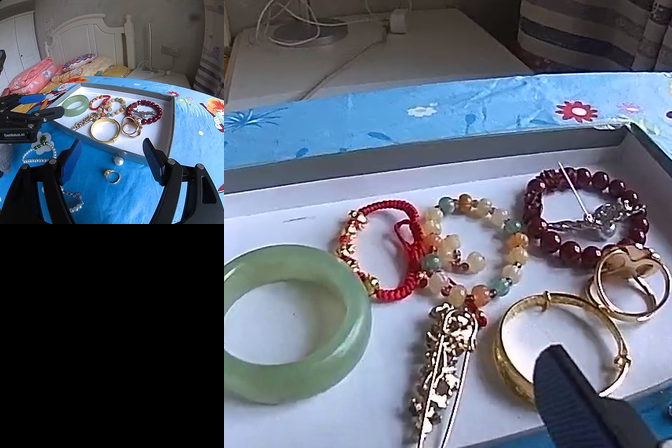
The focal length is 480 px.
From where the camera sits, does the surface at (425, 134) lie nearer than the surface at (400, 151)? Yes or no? no
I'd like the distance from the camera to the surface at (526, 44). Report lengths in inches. 34.3
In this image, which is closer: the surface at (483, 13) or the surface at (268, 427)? surface at (268, 427)
